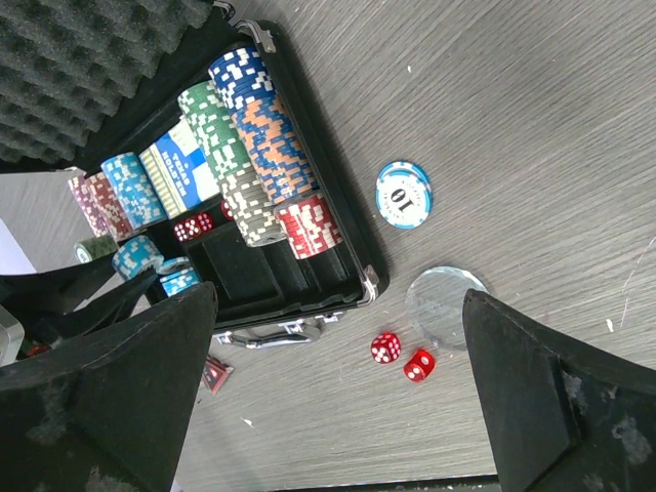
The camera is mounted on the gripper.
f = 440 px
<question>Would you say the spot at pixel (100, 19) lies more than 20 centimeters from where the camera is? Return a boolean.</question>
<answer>true</answer>
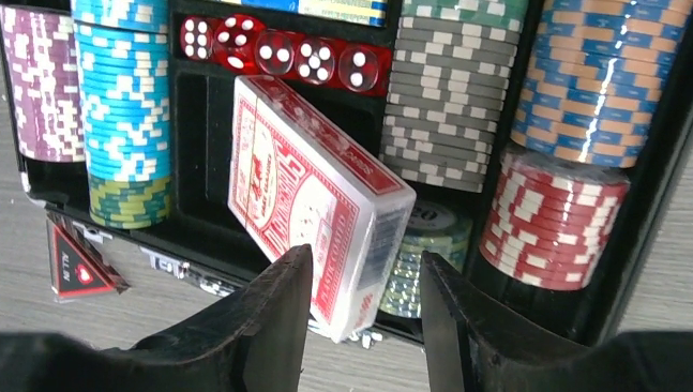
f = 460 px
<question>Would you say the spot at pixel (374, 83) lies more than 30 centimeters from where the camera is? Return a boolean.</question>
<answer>false</answer>
